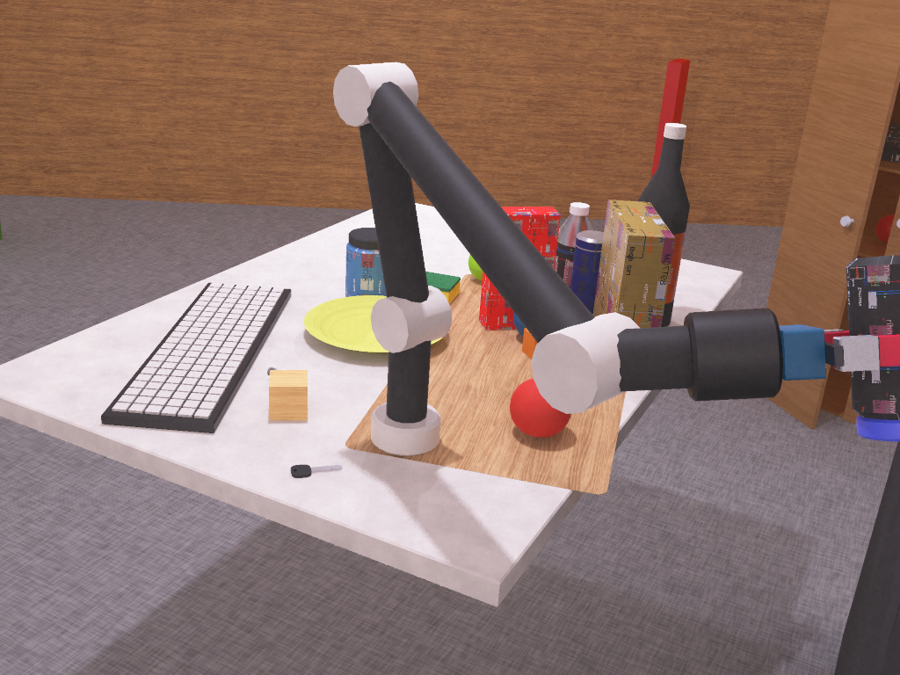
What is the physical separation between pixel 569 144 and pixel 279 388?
11.072ft

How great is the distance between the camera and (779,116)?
14.182 feet

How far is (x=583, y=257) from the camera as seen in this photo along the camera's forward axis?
144.8cm

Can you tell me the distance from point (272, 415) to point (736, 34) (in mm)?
3608

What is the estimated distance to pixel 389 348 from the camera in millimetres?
1056

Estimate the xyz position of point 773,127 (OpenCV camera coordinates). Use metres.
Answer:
(1.435, -0.929, 4.342)

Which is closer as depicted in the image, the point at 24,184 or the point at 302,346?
the point at 302,346

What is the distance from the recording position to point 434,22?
4.057 metres

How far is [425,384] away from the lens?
1.089m

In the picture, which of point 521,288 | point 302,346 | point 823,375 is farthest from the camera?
point 302,346

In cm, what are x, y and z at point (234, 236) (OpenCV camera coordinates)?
(-85.9, -40.1, 390.1)

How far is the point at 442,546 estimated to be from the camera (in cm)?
94.8

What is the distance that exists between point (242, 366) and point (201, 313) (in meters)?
0.189

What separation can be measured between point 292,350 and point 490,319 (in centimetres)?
29.5

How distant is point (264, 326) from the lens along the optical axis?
1.369 m

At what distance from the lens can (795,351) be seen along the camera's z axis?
0.671m

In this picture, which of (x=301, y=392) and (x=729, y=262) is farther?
(x=729, y=262)
